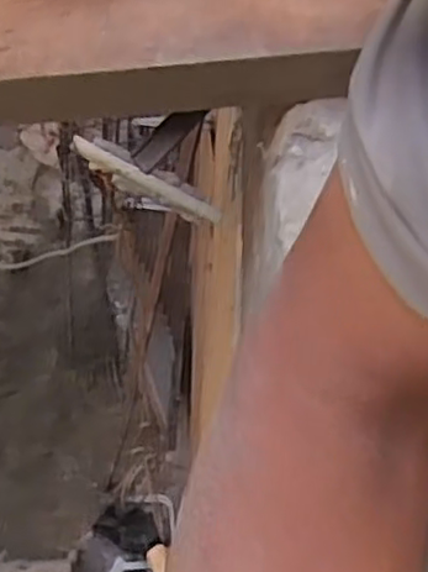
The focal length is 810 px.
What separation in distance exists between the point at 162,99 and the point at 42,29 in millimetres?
84

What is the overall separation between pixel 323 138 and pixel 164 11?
0.12 metres

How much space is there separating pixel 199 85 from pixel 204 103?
0.02 m

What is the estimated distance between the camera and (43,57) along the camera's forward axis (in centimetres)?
45.5

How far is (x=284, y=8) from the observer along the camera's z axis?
18.72 inches

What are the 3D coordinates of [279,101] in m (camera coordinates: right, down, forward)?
(0.040, -0.116, 0.508)

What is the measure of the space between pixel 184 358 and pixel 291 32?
2545 mm

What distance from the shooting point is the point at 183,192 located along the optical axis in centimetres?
90.7

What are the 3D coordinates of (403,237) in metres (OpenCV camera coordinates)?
(0.050, -0.014, 0.224)

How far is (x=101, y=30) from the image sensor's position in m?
0.47

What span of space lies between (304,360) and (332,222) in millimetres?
43

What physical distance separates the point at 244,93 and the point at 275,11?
0.05 meters

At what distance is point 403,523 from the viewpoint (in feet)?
0.87

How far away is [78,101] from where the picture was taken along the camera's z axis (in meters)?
0.48

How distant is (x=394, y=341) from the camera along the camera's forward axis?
0.24 m

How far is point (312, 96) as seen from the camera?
50.9 centimetres

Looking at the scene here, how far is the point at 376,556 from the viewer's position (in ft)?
0.85

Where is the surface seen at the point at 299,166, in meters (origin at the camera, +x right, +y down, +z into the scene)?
(0.051, -0.074, 0.497)
